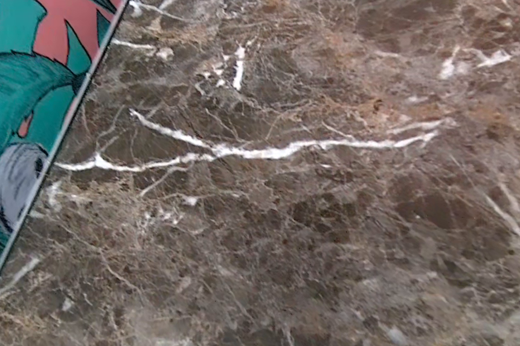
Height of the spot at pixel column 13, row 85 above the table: 1.7 cm
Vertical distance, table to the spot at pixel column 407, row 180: 0.0 cm
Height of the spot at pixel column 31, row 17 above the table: 3.2 cm
